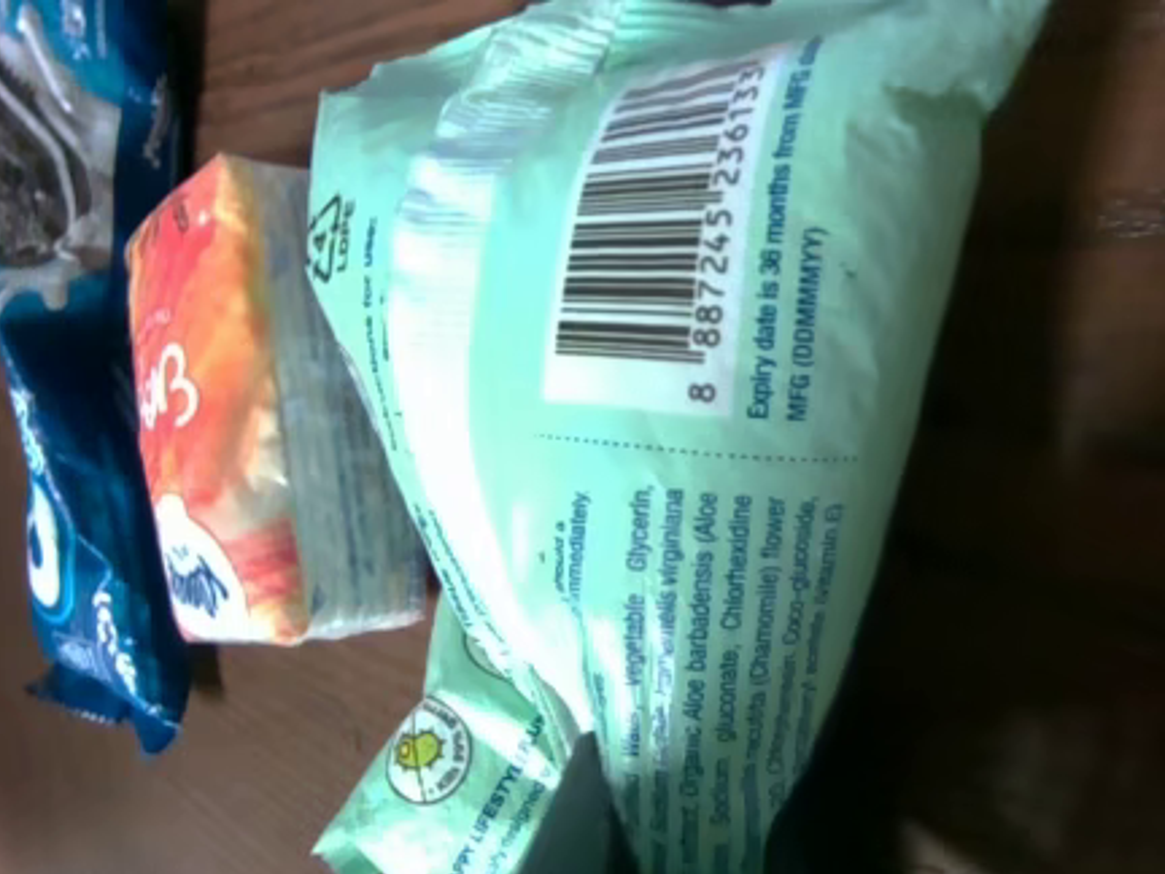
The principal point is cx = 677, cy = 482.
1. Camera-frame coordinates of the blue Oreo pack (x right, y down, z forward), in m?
(-0.122, -0.062, 0.175)
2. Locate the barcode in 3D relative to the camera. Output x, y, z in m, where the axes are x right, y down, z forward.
(-0.002, -0.016, 0.068)
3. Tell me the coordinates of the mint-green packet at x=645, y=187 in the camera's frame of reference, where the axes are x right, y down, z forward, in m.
(-0.002, -0.023, 0.069)
